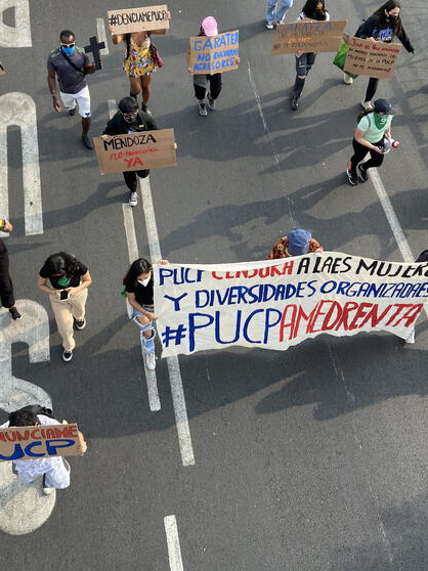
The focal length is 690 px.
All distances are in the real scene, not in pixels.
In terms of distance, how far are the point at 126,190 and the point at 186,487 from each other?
163 inches

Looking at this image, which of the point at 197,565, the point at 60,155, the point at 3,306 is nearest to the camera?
the point at 197,565

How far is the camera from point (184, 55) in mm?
10934

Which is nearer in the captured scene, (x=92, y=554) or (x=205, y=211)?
(x=92, y=554)

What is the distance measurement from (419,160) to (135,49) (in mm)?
4375

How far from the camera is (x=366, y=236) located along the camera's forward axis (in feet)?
29.9

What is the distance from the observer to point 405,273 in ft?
22.9

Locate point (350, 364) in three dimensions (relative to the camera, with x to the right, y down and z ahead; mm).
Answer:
(1574, 907, 8008)

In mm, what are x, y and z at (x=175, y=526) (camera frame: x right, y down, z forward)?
(-380, 2373, 6951)

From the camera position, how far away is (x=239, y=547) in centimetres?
687

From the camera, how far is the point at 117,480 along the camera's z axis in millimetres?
7189

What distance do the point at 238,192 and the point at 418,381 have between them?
3428 millimetres

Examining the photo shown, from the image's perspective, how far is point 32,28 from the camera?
1113cm

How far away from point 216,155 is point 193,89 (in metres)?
1.46

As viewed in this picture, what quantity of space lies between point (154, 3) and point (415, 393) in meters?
7.80

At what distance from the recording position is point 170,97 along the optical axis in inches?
410

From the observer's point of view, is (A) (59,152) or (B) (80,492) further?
(A) (59,152)

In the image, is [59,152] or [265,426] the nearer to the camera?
[265,426]

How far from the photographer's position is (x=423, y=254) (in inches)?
298

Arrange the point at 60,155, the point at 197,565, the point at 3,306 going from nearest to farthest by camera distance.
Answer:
the point at 197,565
the point at 3,306
the point at 60,155

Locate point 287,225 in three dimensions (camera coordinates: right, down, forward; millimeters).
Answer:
(974, -801, 9120)

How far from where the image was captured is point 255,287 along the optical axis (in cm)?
681

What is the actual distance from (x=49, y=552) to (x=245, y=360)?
2.84 m
